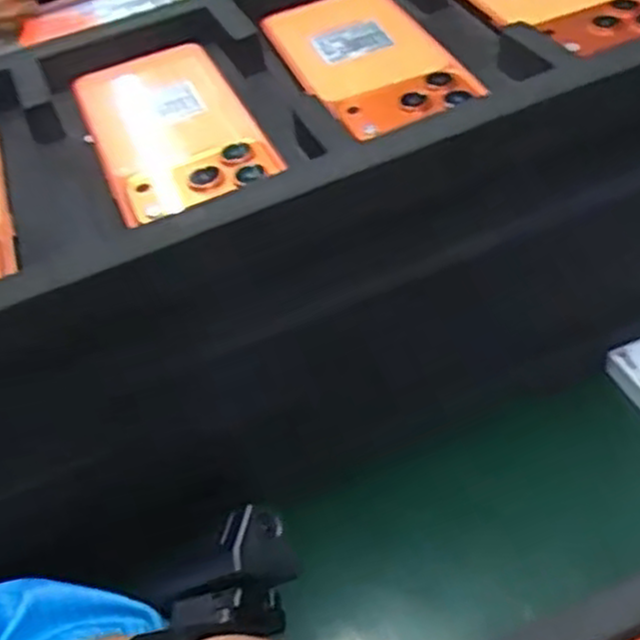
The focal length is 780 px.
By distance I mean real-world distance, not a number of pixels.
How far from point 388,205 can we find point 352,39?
0.143 meters

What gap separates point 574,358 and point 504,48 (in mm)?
186

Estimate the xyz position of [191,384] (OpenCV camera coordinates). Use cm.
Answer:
(-5.7, 2.9, 35.0)

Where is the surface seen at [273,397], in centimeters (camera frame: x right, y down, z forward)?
(-2.3, 3.8, 38.1)

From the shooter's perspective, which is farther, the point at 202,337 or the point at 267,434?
the point at 267,434

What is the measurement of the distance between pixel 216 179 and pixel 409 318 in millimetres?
113

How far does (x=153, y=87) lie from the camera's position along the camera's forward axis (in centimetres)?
43.2

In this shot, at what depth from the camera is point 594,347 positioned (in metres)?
0.470

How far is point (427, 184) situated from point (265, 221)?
72 mm

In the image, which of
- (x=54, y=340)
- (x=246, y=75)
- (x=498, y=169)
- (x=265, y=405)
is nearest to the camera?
(x=54, y=340)

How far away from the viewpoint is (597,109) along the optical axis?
343 mm

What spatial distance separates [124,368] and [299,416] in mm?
102

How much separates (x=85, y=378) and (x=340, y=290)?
11.5cm

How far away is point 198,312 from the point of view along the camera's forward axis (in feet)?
1.060

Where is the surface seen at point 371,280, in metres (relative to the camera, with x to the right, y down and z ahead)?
(0.023, -0.018, 0.350)

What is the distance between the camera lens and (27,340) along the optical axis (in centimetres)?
30.5

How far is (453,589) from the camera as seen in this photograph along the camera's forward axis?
0.446 meters

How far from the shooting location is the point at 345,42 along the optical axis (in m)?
0.422

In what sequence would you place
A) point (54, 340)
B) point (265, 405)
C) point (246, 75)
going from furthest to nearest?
point (246, 75) → point (265, 405) → point (54, 340)

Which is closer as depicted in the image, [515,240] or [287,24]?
[515,240]

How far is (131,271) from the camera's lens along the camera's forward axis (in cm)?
30.2

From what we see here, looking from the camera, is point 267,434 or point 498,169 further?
point 267,434

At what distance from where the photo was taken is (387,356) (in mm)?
390
